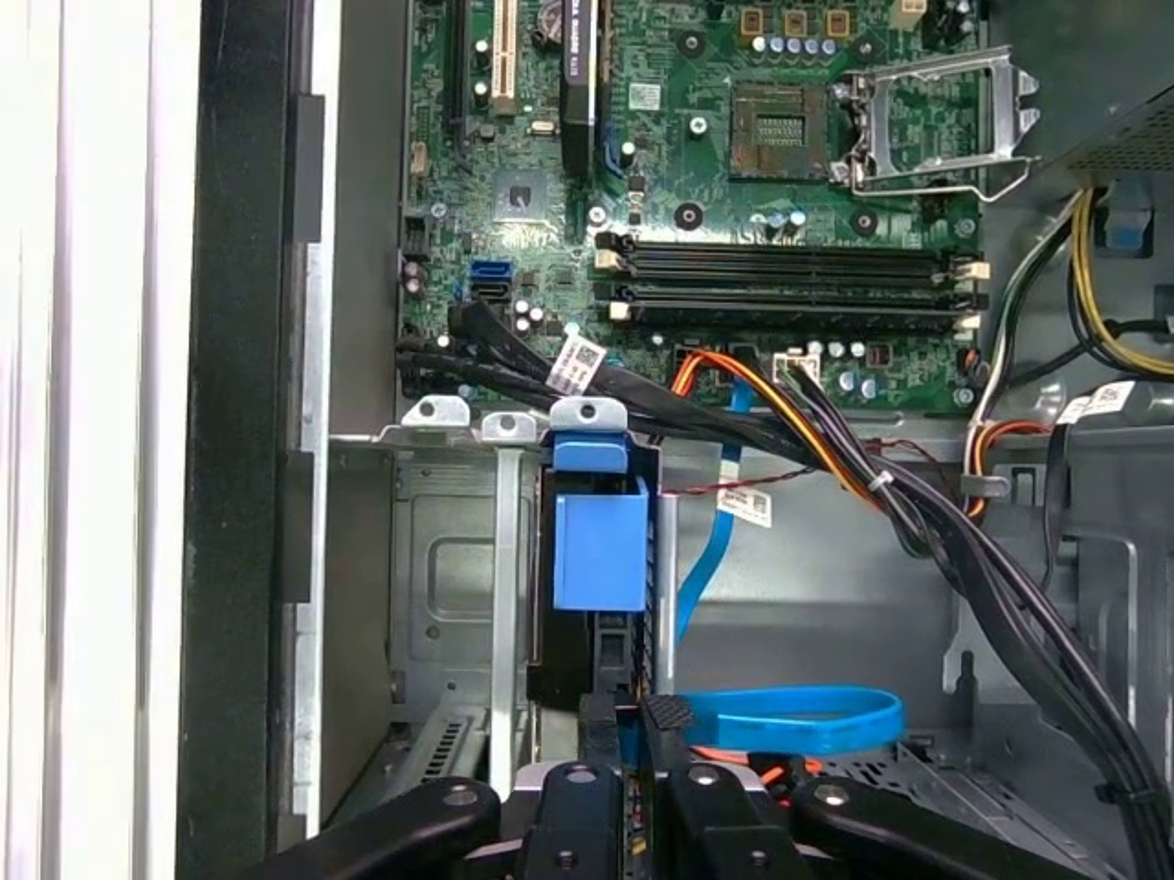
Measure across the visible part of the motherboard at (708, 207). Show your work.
True span: about 24.6 cm
Edges: (404, 207), (978, 207)
Apparent span = 978 - 404 = 574 px
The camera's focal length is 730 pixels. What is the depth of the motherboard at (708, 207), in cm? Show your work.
Distance = focal length * true span / apparent span = 730 * 24.6 / 574 = 31.3 cm
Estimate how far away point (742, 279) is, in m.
0.301
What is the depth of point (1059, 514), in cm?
24.2
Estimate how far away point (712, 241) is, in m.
0.310
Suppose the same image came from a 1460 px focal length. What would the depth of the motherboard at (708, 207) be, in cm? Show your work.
Distance = focal length * true span / apparent span = 1460 * 24.6 / 574 = 62.6 cm
